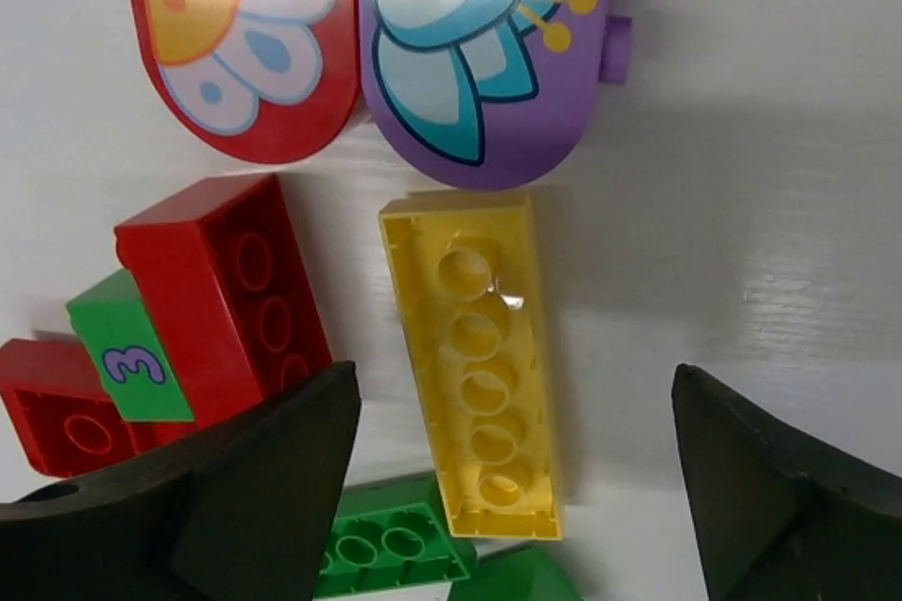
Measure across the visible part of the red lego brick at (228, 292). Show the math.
Actual size ≈ 3.5 cm
Opposite edges: (156, 327), (301, 258)
Apparent size = √((301 − 156)² + (327 − 258)²) = 161 px
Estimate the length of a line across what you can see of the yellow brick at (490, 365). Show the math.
Actual size ≈ 3.2 cm
Opposite edges: (415, 374), (547, 359)
Apparent size = √((547 − 415)² + (374 − 359)²) = 133 px
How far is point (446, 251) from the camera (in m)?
0.138
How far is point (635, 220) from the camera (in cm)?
14.1
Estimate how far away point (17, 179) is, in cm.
15.6
